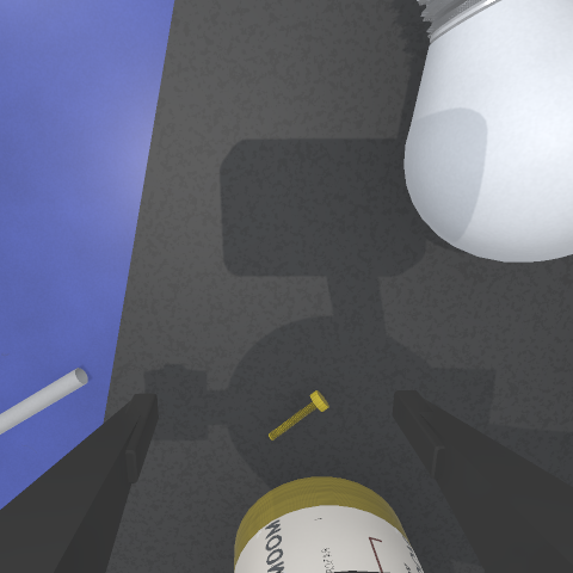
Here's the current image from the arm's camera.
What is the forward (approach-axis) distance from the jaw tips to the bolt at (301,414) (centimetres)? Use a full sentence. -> For the fingertips to be even with the bolt at (301,414), the arm must advance 2.2cm.
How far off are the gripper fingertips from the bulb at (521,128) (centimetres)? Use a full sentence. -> The straight-line distance between the gripper tips and the bulb at (521,128) is 9.0cm.
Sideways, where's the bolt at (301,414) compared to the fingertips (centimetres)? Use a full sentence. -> Seen from the wrist camera, the bolt at (301,414) is offset from the fingertips by 1.1cm to the right.
